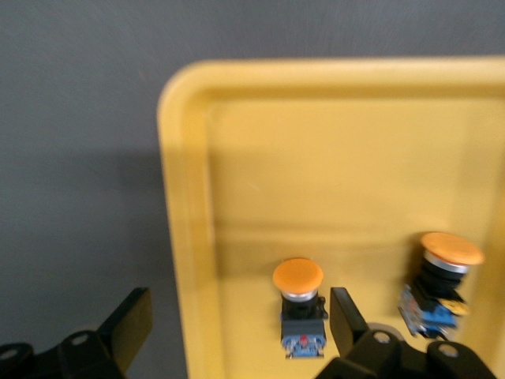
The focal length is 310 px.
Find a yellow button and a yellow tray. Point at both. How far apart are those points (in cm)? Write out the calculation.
Yellow button: pixel (297, 276), depth ≈ 23.9 cm
Yellow tray: pixel (323, 161), depth ≈ 22.9 cm
Offset across the image ≈ 9.1 cm
Depth offset = 23.9 − 22.9 = 1.0 cm
Distance = √(offset across the image² + depth offset²) = √(9.1² + 1.0²) = 9.2 cm
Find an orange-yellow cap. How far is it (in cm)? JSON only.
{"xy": [453, 249], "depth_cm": 21.9}
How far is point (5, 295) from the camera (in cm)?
30.4
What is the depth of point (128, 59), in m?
0.222
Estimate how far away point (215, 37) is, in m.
0.212
